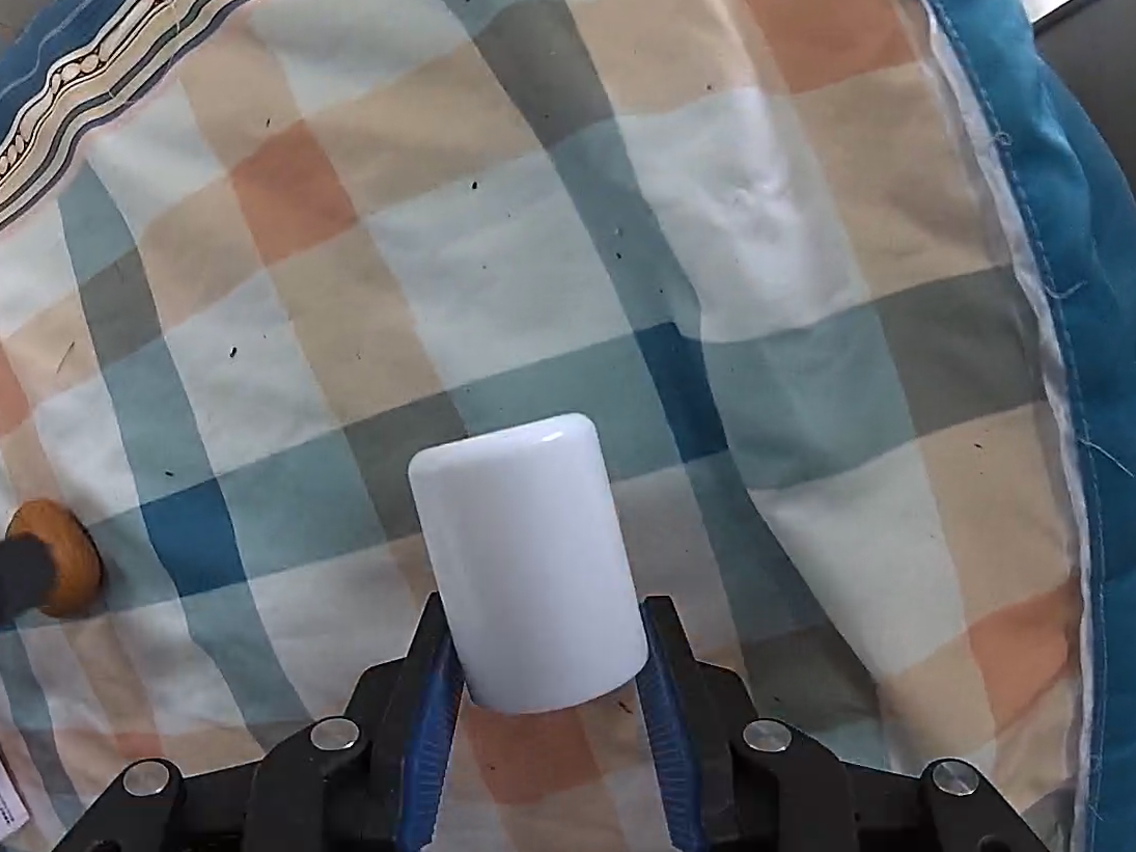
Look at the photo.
To slide the brown nut at (x=43, y=519) toward the small white cylinder at (x=515, y=510), which way do I push it, left or right, from the camera's view?
Right.
If you reflected this image in a mirror held along its side edge, would the reflection show the brown nut at (x=43, y=519) to the left or right of the small white cylinder at (x=515, y=510)?
Right.
With fake shallow focus locked on the nearest part of the scene, which of the brown nut at (x=43, y=519) or the small white cylinder at (x=515, y=510) would look crisper?
The small white cylinder.
